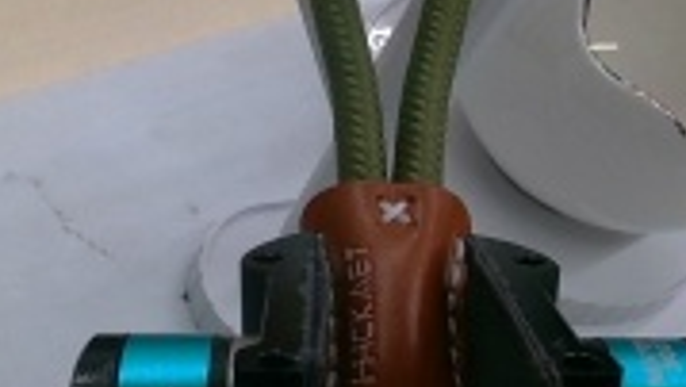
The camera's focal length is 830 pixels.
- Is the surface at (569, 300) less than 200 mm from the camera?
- No.
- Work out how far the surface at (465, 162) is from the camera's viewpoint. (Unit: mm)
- 319 mm, roughly.
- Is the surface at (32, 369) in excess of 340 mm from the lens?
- No.
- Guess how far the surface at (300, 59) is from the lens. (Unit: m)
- 0.339 m, roughly.
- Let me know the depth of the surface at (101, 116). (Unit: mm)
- Roughly 289 mm.
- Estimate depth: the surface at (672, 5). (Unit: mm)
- I'd say 335 mm.
